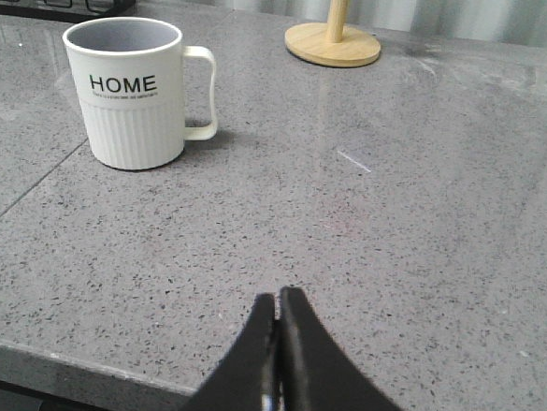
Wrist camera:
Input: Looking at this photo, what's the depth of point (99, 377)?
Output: Depth: 9.1 inches.
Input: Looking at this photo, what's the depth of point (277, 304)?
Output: Depth: 9.4 inches.
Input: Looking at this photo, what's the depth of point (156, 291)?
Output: Depth: 10.6 inches.
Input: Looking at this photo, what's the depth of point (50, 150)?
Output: Depth: 14.9 inches.
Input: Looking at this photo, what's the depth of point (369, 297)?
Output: Depth: 10.9 inches.
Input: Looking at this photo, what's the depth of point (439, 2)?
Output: Depth: 27.8 inches.
